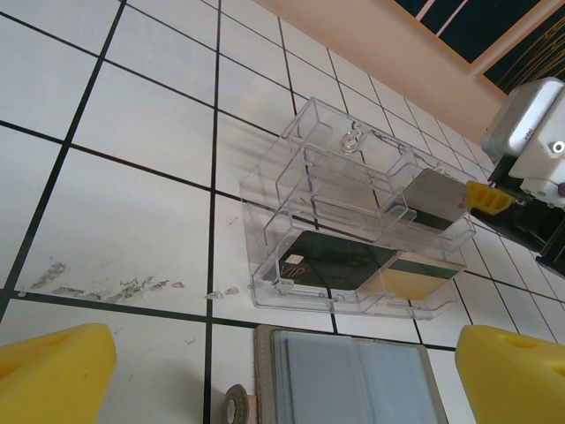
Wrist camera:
In the direction the gripper is pointing, how far off is the grey card located at (435, 195)? Reply in plain English.
I'd say 7.7 in.
In the direction the gripper is pointing, how far off is the black VIP credit card located at (340, 265)? Reply in plain English.
I'd say 5.6 in.
How far is the grey card located at (435, 195) laterally from where the fingertips are? Reply in plain English.
4.9 in to the right or so.
Based on this wrist cam shot, is the black VIP credit card located at (340, 265) left of where the TCP is now? Write 1 for yes and 0 for no.
0
